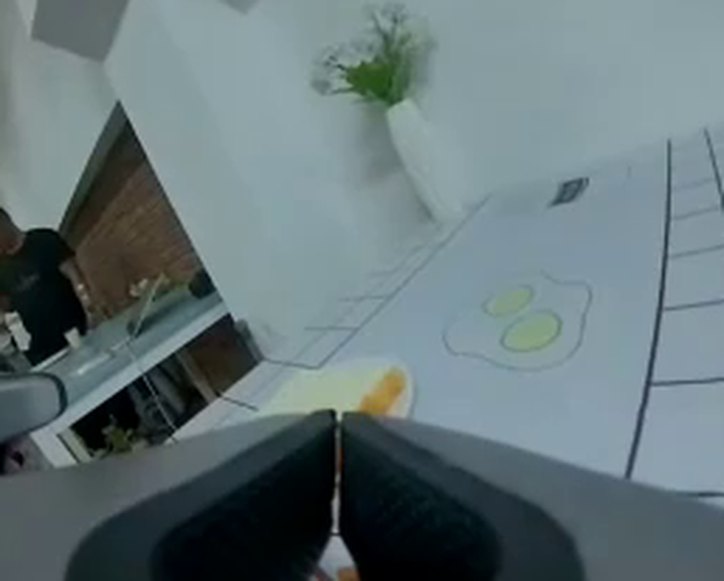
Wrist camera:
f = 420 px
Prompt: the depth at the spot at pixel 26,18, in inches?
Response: 29.8in

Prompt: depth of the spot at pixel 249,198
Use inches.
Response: 32.0in

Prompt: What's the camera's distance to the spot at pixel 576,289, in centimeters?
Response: 33.2cm

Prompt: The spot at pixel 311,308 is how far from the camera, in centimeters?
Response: 87.6cm

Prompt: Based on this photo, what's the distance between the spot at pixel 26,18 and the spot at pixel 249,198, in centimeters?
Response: 80.4cm

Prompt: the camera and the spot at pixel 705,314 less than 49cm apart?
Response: yes

